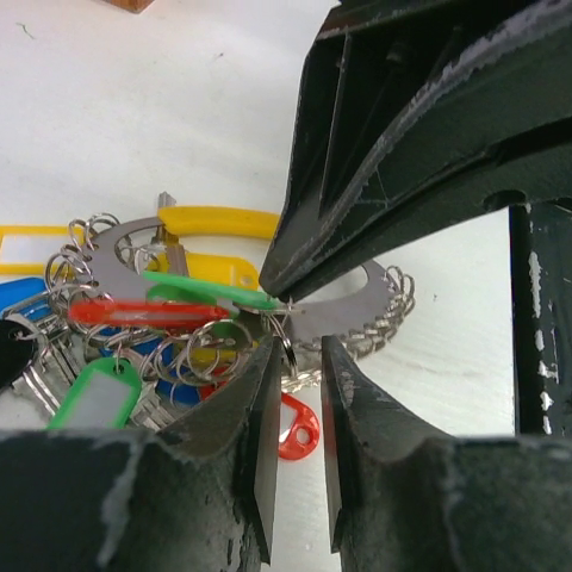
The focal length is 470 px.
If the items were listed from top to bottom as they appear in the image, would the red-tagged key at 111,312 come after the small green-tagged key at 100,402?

no

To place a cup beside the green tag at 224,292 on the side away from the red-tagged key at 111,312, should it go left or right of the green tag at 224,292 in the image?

right

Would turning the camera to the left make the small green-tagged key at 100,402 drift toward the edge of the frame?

no

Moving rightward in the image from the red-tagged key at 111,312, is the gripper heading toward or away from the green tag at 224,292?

toward

